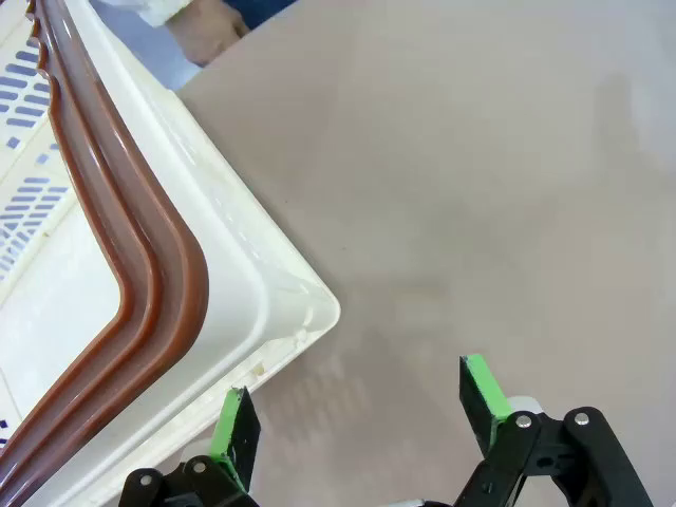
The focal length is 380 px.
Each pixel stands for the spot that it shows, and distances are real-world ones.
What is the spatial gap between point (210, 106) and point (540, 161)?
27.6 centimetres

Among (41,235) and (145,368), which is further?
(41,235)

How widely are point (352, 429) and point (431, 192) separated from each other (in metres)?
0.180

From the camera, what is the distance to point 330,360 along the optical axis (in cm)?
26.5

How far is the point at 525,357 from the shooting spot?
24.5cm

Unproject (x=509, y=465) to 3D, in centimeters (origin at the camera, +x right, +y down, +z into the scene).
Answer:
(4.0, 4.7, 8.0)

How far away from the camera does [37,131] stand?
0.214 m

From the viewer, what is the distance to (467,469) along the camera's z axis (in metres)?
0.241

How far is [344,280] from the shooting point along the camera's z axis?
26.9cm

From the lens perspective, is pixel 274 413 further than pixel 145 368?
Yes

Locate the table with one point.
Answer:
(507, 180)

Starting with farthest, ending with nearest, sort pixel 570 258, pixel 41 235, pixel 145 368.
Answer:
pixel 41 235
pixel 570 258
pixel 145 368

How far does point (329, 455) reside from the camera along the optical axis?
10.08 inches

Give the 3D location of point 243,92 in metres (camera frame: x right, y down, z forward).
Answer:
(-0.087, -0.155, 0.294)

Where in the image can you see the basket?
[265, 286]

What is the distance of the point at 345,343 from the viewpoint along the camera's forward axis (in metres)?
0.265

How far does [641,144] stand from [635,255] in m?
0.103

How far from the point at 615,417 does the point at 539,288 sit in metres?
0.123

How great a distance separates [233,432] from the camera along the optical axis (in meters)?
0.112
